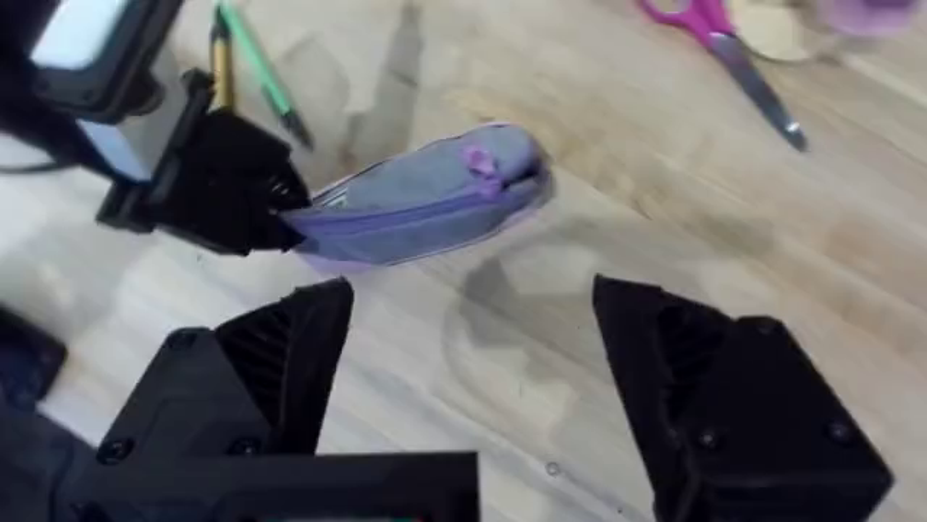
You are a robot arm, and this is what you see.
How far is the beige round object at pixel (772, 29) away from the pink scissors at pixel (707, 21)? 5.1 centimetres
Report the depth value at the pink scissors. 42.3 centimetres
